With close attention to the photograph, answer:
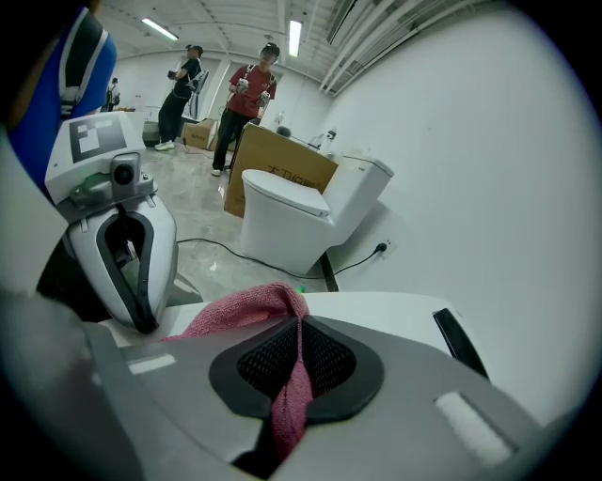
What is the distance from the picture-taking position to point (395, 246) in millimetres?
536

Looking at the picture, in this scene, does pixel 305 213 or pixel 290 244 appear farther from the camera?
pixel 290 244

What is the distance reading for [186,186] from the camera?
1014 millimetres

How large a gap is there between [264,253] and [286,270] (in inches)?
6.78

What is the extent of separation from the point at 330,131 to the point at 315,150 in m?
1.319

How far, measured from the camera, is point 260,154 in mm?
811

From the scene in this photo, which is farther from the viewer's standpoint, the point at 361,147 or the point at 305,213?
the point at 361,147

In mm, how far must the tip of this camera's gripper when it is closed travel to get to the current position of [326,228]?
571

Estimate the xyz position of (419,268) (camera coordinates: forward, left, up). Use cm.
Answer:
(41.5, -42.0, -9.1)

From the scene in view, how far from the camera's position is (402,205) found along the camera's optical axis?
0.556 meters

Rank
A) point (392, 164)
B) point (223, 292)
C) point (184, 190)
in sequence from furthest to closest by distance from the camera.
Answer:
point (184, 190)
point (392, 164)
point (223, 292)

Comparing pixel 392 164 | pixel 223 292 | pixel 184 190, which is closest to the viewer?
pixel 223 292

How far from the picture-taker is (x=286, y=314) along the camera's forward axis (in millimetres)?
107

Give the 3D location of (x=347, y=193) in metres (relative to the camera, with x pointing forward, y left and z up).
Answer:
(0.607, -0.212, 0.225)

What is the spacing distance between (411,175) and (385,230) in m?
0.300

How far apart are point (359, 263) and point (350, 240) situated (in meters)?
0.211

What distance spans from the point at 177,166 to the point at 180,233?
1.272 meters

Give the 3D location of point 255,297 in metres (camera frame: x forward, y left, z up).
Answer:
(0.103, 0.035, -0.042)

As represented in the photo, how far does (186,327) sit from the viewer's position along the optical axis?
85 mm

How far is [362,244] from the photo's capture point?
728 mm

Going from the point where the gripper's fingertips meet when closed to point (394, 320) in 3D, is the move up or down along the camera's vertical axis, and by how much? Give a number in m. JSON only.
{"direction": "down", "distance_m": 0.047}

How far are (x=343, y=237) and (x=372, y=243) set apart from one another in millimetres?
150

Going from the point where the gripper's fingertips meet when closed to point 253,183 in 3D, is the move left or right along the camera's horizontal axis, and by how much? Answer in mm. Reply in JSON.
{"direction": "left", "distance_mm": 184}

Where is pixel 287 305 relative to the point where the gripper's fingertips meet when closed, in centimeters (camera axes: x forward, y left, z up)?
(0.1, 0.4, 0.3)

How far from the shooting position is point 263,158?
2.718ft

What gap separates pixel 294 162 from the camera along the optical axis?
871 mm

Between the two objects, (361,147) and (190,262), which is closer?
(190,262)
